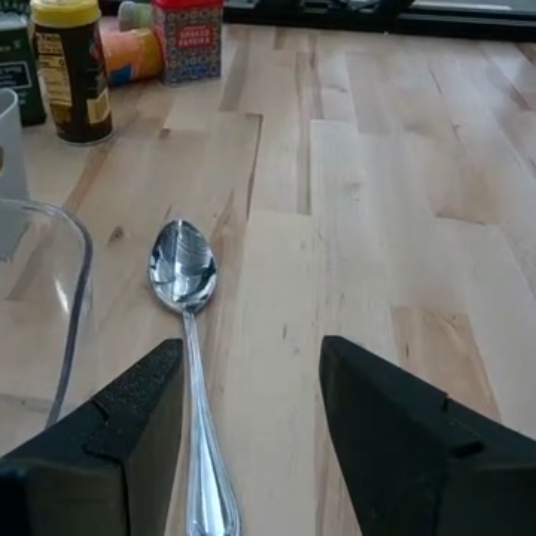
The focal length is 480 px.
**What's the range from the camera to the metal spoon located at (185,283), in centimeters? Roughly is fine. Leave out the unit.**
27

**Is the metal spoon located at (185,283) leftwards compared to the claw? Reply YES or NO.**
YES

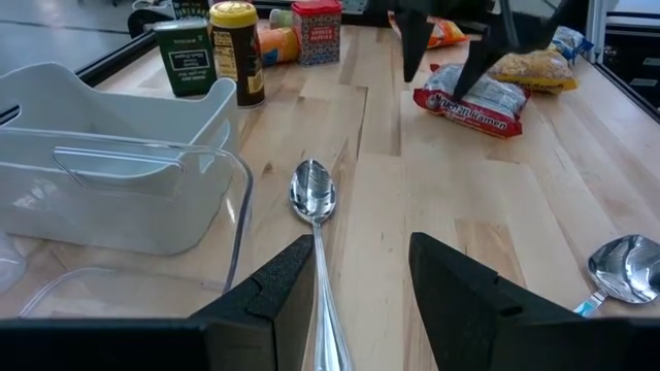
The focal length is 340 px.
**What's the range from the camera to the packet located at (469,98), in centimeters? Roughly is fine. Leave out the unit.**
37

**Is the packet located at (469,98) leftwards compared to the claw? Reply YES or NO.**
NO

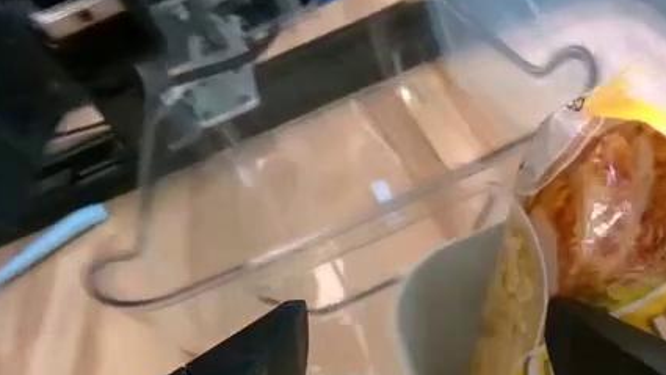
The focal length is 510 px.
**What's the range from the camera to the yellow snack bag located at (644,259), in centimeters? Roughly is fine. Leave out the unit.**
10

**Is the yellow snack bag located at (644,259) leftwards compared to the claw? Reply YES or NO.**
NO

